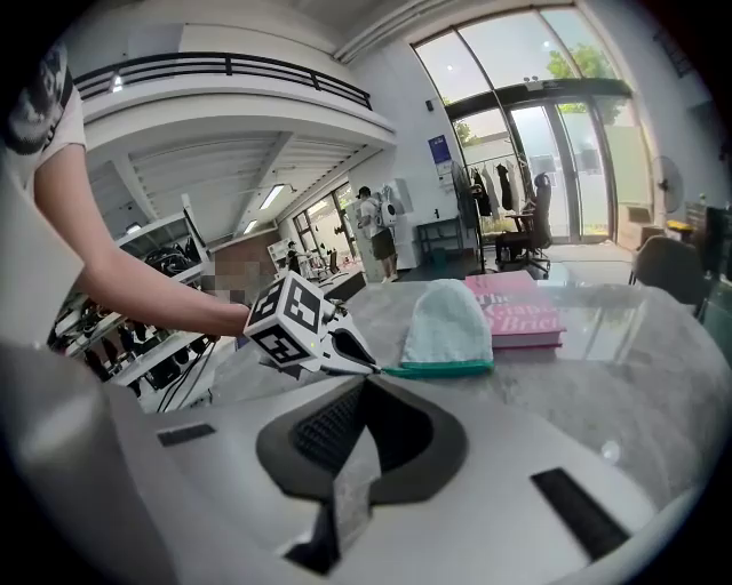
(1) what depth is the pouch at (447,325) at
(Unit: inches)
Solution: About 10.7 in.
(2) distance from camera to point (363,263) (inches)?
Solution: Close to 142.2 in.
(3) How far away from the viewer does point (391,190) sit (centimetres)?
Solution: Around 288.3 cm.
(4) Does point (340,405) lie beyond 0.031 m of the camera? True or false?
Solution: True.
